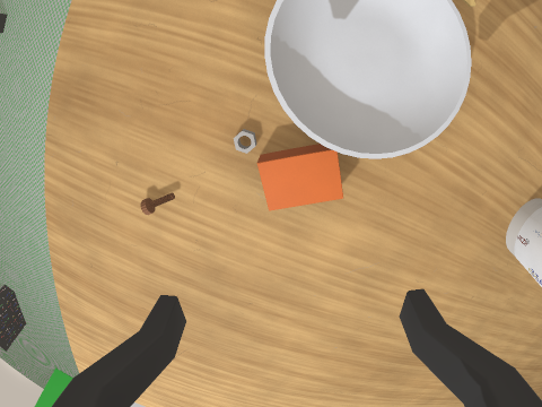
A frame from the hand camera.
- Not the pixel distance, the real one: how far is the nut at 241,146 from the bolt at 150,204? [mm] Just the number.
= 81
- How far does the bolt at 150,204 lie from the point of view of this shot? [mm] Just the number.
= 198
- What's nearer the camera in this picture, the bowl at 368,71 or the nut at 241,146?
= bowl
